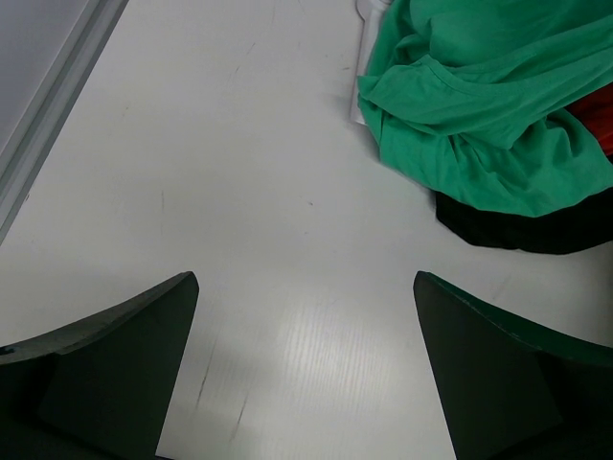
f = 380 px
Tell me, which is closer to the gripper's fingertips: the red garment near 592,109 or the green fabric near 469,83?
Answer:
the green fabric
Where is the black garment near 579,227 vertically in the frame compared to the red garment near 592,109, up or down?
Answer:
down
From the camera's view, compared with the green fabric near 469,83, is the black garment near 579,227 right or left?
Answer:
right
